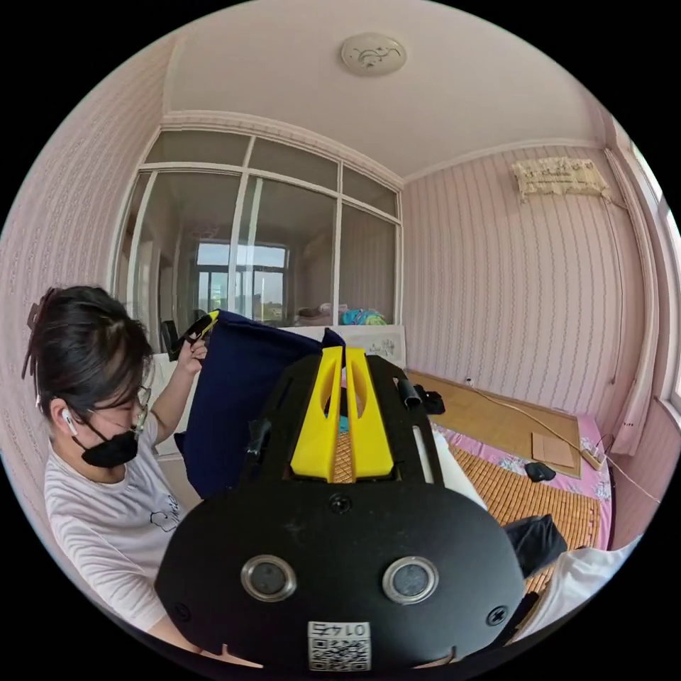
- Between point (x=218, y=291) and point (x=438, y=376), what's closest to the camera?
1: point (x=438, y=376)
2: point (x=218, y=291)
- 2
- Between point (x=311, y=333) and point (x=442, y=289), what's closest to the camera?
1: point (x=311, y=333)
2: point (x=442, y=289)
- 1
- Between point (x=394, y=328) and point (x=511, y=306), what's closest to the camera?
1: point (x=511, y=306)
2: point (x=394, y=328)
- 1
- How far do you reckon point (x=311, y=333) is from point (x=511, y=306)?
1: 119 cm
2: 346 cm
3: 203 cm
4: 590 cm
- 3
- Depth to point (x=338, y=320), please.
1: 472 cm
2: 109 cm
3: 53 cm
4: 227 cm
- 4
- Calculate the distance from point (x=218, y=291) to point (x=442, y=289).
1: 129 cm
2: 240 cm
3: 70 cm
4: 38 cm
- 2
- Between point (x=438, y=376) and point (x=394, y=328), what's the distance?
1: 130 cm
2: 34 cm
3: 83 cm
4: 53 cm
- 3
